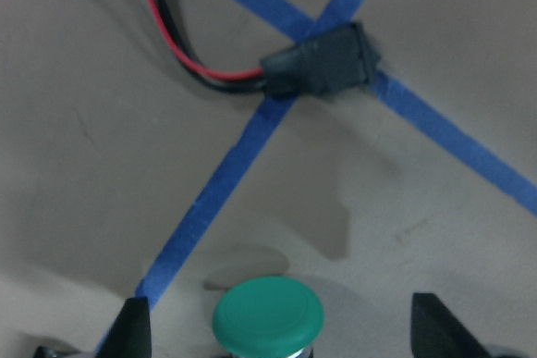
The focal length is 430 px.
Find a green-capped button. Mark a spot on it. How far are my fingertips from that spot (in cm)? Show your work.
Where the fingertips would meet: at (277, 305), depth ≈ 16.0 cm
Green-capped button: at (269, 316), depth ≈ 14.7 cm
Forward = object depth - fingertip depth = 14.7 - 16.0 = -1.3 cm
Right of the fingertips ≈ -0.4 cm
Down from the fingertips ≈ -0.1 cm
Straight-line distance = sqrt(forward^2 + right^2 + down^2) = sqrt((-1.3)^2 + (-0.4)^2 + (-0.1)^2) = 1.4 cm
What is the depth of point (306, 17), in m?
0.15
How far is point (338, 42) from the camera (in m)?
0.14
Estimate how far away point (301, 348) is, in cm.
14.3
